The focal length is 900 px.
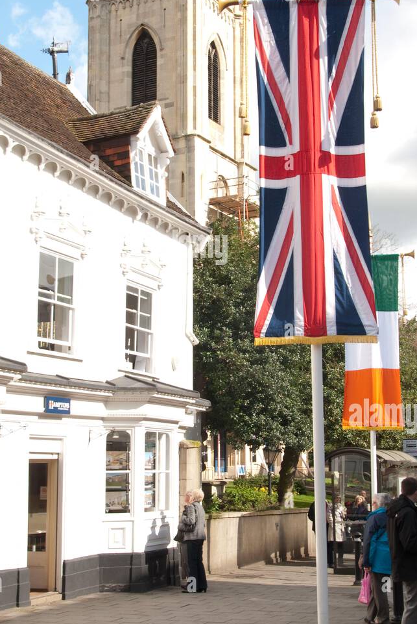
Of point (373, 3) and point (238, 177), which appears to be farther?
point (238, 177)

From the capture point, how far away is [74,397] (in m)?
16.2

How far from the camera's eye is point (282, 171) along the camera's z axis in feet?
32.9

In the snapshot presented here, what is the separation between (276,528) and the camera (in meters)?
26.0

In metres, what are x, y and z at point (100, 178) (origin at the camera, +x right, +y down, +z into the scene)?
(-2.03, -2.51, 16.99)

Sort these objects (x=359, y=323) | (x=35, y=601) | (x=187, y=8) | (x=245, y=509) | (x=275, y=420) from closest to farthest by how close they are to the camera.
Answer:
(x=359, y=323) < (x=35, y=601) < (x=245, y=509) < (x=275, y=420) < (x=187, y=8)

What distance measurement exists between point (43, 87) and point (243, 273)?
16697 mm

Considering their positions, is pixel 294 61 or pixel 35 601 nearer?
pixel 294 61

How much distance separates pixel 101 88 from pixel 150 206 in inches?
1835

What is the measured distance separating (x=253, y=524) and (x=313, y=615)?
10.1 metres

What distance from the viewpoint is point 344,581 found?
67.6 feet

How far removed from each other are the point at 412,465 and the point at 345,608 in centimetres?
1826

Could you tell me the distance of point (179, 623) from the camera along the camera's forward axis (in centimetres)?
1291

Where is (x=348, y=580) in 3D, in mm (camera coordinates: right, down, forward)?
(3194, 6107, 20961)

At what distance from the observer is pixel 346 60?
10.0 meters

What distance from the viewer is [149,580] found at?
56.4 feet

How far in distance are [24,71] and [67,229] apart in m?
6.12

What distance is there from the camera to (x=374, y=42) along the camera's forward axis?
10.4 metres

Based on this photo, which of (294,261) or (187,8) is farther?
(187,8)

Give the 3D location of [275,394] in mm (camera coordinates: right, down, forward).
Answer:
(2415, 2975, 32933)

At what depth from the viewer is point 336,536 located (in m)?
21.8

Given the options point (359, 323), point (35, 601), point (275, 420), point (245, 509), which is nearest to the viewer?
point (359, 323)

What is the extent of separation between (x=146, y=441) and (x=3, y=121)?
694 centimetres
